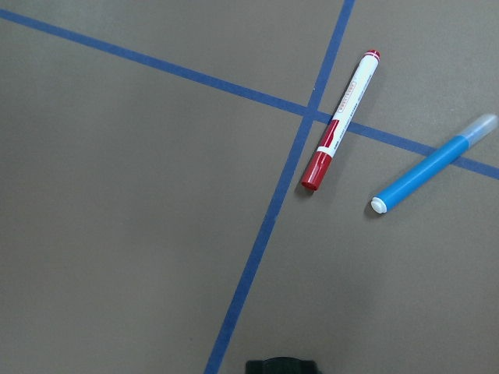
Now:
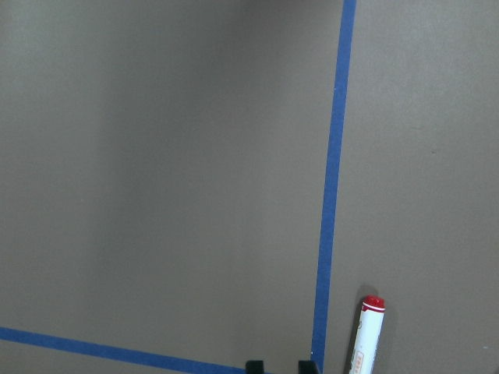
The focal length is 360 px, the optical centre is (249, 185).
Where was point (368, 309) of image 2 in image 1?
[367, 55]
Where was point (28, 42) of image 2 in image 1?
out of view
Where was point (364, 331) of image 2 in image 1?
[361, 68]
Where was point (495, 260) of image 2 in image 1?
[470, 51]
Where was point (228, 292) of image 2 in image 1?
[259, 37]
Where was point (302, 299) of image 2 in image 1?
[315, 51]
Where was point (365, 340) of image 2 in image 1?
[360, 74]
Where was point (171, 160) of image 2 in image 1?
out of view
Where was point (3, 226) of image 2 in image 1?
out of view
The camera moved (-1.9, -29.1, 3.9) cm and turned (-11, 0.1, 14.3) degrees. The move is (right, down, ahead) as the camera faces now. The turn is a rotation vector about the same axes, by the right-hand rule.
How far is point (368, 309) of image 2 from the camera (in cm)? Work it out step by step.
Match in image 1: (367, 55)
Lens distortion: small
With the camera's turn undone = (367, 55) rotated by (11, -0.1, -14.3) degrees = (330, -58)
Parallax in y = -58 − 309 = -367 px
Pixels from centre = -58 − 185 = -243 px
Depth = (focal length × move down − pixels from centre × move ahead) ÷ parallax = (360 × (-29.1) − (-243) × 3.9) ÷ (-367) = (-10476 − (-947.7)) ÷ (-367) = -9528.3 ÷ (-367) = 26.0 cm
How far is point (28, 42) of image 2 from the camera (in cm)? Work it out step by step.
Match in image 1: out of view, so can't triangulate
Depth by eye ≈ 31.3 cm
